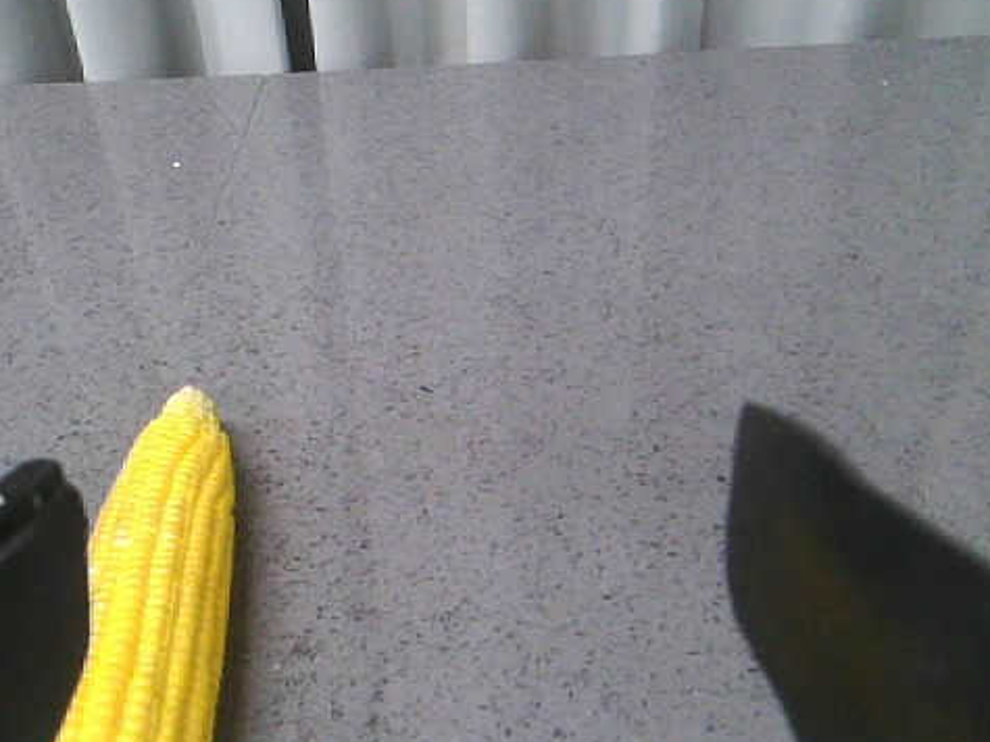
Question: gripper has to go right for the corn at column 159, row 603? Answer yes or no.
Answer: no

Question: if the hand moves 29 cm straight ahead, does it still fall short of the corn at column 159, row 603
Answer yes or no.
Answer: no

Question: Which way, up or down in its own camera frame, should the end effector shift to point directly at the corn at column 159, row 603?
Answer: down

